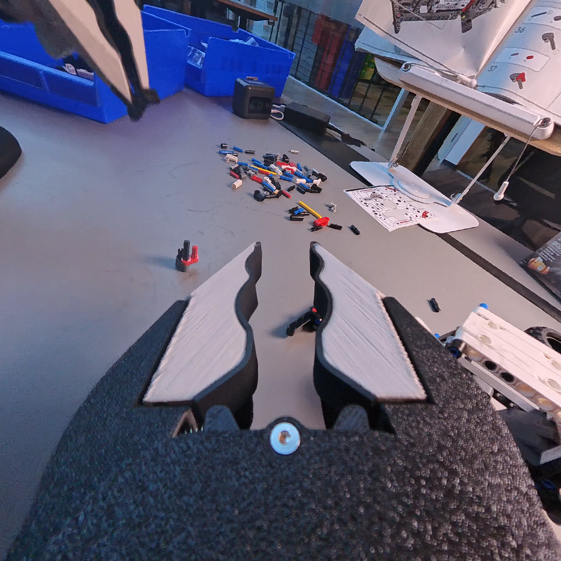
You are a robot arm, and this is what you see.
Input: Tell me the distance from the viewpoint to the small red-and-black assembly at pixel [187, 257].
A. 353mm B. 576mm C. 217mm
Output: C
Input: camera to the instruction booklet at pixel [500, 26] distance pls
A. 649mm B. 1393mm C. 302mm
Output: C
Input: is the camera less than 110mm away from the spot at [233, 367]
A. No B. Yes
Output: B
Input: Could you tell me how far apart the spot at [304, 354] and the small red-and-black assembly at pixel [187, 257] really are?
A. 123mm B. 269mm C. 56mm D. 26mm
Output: A
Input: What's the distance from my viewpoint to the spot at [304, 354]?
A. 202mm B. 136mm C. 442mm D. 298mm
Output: A
